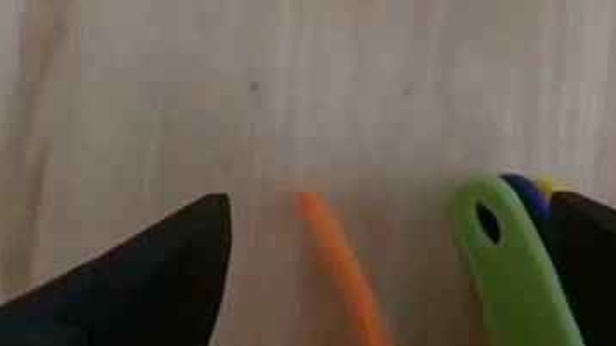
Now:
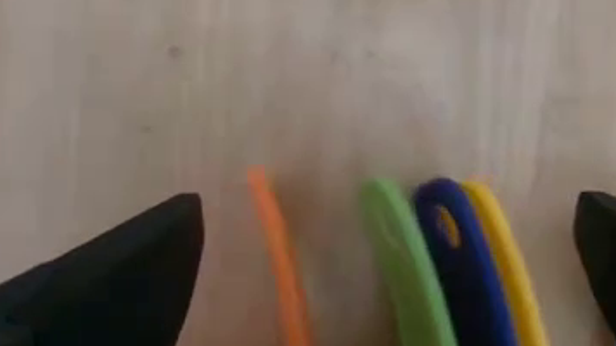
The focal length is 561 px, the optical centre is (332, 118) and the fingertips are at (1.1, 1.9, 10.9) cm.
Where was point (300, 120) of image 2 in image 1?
[377, 152]
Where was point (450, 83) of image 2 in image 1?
[514, 119]
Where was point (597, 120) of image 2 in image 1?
out of view
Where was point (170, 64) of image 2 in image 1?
[250, 100]
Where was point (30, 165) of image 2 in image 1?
[102, 204]
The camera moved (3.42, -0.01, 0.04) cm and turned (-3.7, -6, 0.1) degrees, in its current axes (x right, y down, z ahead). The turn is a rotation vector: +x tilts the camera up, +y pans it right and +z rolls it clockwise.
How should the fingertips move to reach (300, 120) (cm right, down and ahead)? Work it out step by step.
In image 1: (377, 152)
Lens distortion: small
Corrected for the turn = (377, 152) rotated by (3.7, 6, -0.1) degrees = (437, 116)
Parallax in x = 437 - 300 = 137 px
Pixels from centre = 437 - 332 = 105 px
Depth = (focal length * move right - pixels from centre * move ahead) / parallax = (561 * 3.42 - 105 * 0.04) / 137 = (1918.62 - 4.2) / 137 = 1914.42 / 137 = 14.0 cm
Right of the camera = (x - centre x) * depth / focal length = (300 - 332) * 14.0 / 561 = -0.8 cm
Down from the camera = (y - centre y) * depth / focal length = (120 - 118) * 14.0 / 561 = 0.0 cm
From the fingertips = (right, down, depth) - fingertips = (-0.8, 0.0, 14.0) - (1.1, 1.9, 10.9) = (-1.9, -1.9, 3.1) cm
Between the fingers? no
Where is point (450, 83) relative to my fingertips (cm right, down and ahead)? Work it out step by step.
In image 1: (514, 119)
Lens distortion: small
Corrected for the turn = (514, 119) rotated by (3.7, 6, -0.1) degrees = (582, 82)
Parallax in x = 582 - 450 = 132 px
Pixels from centre = 582 - 332 = 250 px
Depth = (focal length * move right - pixels from centre * move ahead) / parallax = (561 * 3.42 - 250 * 0.04) / 132 = (1918.62 - 10) / 132 = 1908.62 / 132 = 14.5 cm
Right of the camera = (x - centre x) * depth / focal length = (450 - 332) * 14.5 / 561 = 3.0 cm
Down from the camera = (y - centre y) * depth / focal length = (83 - 118) * 14.5 / 561 = -0.9 cm
From the fingertips = (right, down, depth) - fingertips = (3.0, -0.9, 14.5) - (1.1, 1.9, 10.9) = (1.9, -2.8, 3.6) cm
Between the fingers? no
